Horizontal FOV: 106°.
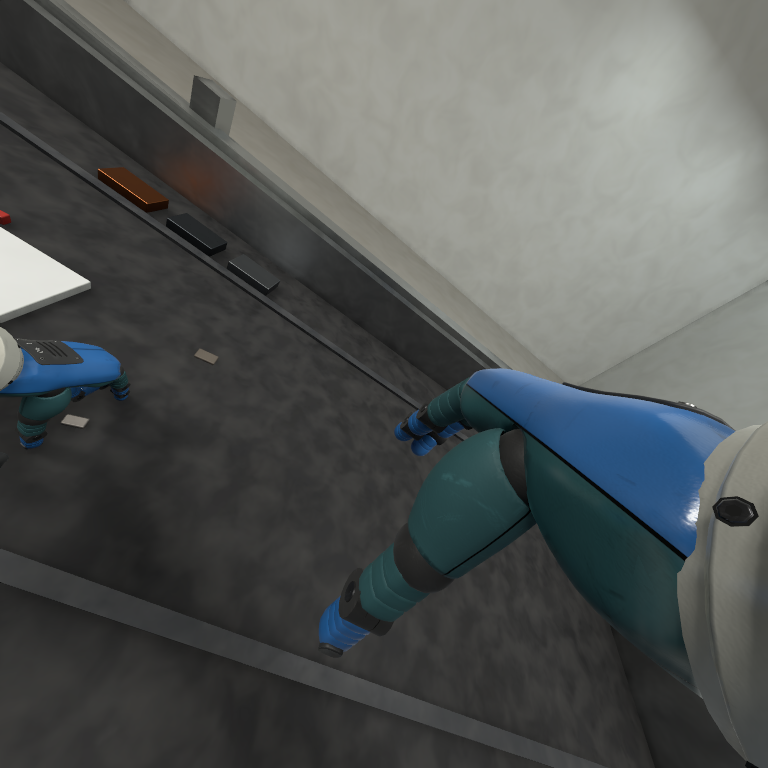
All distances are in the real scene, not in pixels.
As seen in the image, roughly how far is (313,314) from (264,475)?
1.440 feet

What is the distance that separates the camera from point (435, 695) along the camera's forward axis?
412 millimetres

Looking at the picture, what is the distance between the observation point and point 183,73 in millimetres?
3212

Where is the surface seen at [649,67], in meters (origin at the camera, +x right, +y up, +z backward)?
(2.730, 3.254, -2.949)

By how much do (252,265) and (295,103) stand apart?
453.7 centimetres

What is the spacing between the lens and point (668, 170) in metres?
3.390

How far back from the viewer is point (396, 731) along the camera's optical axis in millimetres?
364

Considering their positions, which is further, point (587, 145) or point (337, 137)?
point (337, 137)

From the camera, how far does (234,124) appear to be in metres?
3.239

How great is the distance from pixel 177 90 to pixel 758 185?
647.0 centimetres

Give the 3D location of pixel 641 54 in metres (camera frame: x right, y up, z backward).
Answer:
(2.611, 3.341, -2.908)

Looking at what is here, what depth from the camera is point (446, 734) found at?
15.49 inches

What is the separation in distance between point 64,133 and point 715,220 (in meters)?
5.863

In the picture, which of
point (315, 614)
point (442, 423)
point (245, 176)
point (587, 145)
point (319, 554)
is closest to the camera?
point (442, 423)

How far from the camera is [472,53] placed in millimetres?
3122

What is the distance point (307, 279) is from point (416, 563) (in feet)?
2.624

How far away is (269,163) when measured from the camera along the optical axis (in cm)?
319.6

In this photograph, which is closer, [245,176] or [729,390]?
[245,176]

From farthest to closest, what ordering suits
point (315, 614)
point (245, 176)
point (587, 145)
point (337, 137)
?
point (337, 137) → point (587, 145) → point (245, 176) → point (315, 614)

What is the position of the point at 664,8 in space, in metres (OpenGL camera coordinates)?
(2.657, 3.557, -2.717)

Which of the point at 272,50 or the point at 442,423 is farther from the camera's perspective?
the point at 272,50

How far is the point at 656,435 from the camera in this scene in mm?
53

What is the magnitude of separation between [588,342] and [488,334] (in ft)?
6.456
